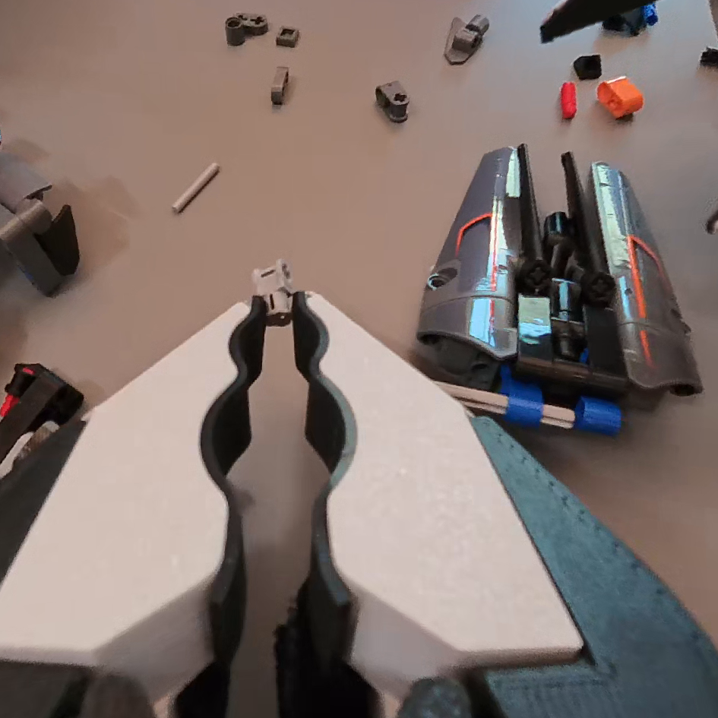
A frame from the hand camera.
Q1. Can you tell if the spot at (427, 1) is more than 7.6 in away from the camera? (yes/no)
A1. yes

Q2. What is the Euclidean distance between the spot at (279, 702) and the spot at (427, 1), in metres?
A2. 0.264 m

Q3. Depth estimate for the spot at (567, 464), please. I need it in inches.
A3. 7.0 in

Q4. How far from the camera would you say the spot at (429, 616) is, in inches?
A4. 2.7 in

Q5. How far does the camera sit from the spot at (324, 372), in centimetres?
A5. 10.5 cm

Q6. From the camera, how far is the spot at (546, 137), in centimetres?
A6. 23.1 cm

